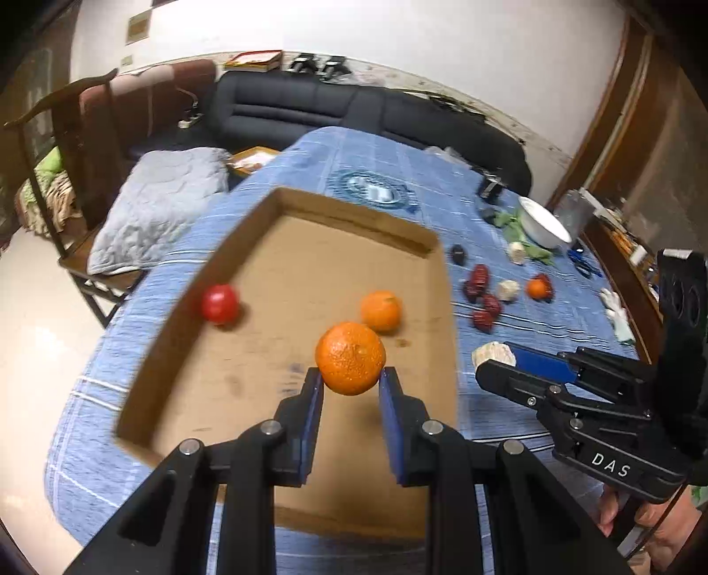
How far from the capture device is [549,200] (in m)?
1.320

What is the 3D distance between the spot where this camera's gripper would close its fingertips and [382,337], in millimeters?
106

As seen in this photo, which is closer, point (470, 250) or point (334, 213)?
point (334, 213)

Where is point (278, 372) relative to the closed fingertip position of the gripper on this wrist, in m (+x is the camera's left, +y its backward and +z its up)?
(0.052, -0.058, -0.014)

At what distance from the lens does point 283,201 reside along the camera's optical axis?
11.73 inches

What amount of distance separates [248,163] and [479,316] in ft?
3.688

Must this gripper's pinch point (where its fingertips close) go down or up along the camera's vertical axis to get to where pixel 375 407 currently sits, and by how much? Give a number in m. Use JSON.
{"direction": "down", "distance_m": 0.040}

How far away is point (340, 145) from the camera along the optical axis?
51.0cm

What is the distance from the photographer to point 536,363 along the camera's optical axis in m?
0.144

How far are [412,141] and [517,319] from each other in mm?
1167

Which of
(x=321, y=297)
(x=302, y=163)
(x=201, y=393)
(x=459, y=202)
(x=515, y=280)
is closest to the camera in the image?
(x=201, y=393)

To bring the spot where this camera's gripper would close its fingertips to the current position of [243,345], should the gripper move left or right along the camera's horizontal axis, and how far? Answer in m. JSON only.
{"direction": "left", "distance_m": 0.081}

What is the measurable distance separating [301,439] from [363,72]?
1.625 meters

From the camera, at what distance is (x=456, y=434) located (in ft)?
0.247

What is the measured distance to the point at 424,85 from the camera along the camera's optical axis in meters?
1.078

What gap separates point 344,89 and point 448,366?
1.373 m

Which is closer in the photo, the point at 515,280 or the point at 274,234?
the point at 274,234

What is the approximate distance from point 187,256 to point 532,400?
29.9 centimetres

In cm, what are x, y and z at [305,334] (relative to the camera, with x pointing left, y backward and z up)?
(3.6, -21.4, -2.4)

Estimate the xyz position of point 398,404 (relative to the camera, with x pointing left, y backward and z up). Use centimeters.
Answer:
(-1.8, -9.4, -3.6)

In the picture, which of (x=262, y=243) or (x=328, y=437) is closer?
(x=328, y=437)

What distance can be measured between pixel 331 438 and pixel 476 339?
0.598 ft

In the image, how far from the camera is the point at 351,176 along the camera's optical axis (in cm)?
42.8

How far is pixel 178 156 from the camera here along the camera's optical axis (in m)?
0.721

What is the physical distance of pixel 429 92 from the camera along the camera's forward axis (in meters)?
1.081

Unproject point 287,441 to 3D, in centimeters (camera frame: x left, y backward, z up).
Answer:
(2.0, -7.7, -4.3)

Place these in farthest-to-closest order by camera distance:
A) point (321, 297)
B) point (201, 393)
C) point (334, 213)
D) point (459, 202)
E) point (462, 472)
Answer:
point (459, 202)
point (334, 213)
point (321, 297)
point (201, 393)
point (462, 472)
